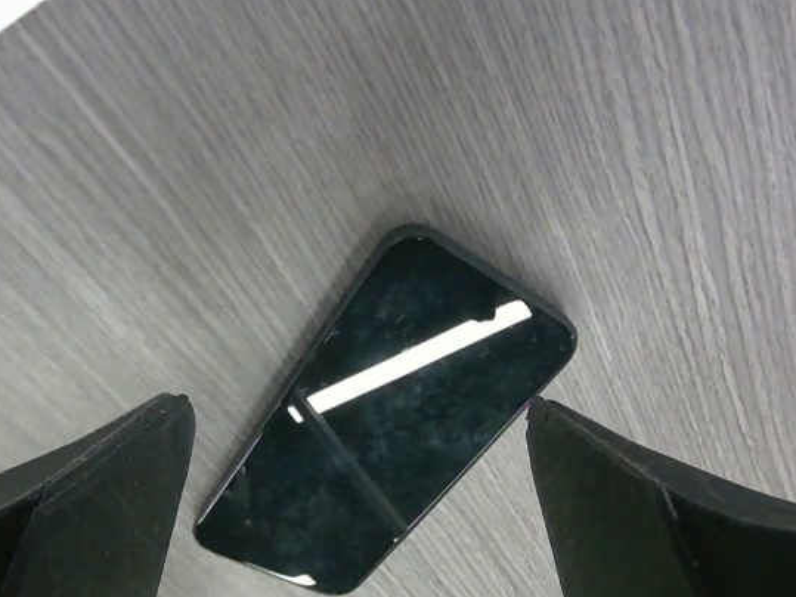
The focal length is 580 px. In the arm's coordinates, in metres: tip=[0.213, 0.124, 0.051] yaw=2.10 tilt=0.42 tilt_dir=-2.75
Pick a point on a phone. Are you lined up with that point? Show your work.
Phone: pixel (434, 349)
Going straight down, the gripper lands at: (353, 353)
Gap right in the image ~ 0.025 m
Gap up in the image ~ 0.001 m
Image right, in the arm's axes = (cos(yaw), sin(yaw)) = (cos(2.10), sin(2.10)) = (-0.505, 0.863)
Image up, in the arm's axes = (-sin(yaw), cos(yaw)) = (-0.863, -0.505)
Move = gap right * image right + gap up * image up = 0.025 * (-0.505, 0.863) + 0.001 * (-0.863, -0.505) = (-0.013, 0.021) m
Target = tip + move = (0.213, 0.124) + (-0.013, 0.021) = (0.200, 0.145) m
Distance to move = sqrt((-0.013)**2 + 0.021**2) = 0.025 m
Lined up (within 0.02 m)? 0.025 >= 0.02, so no
